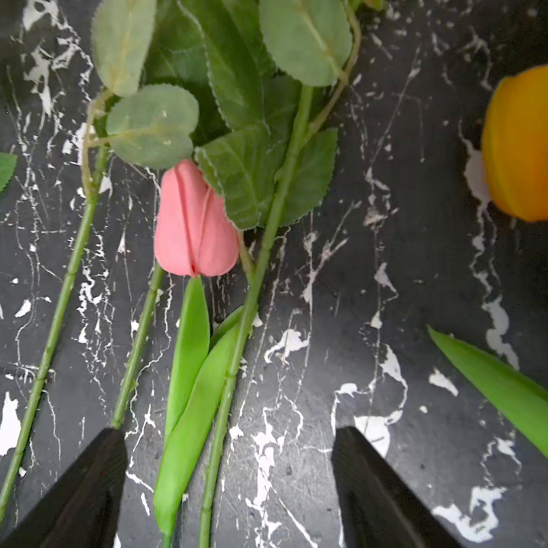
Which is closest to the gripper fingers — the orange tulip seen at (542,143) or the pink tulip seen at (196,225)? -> the pink tulip
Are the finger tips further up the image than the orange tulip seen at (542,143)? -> no
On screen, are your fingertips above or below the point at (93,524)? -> above
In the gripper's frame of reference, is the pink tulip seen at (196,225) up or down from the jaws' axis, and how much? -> up by 3.9 cm
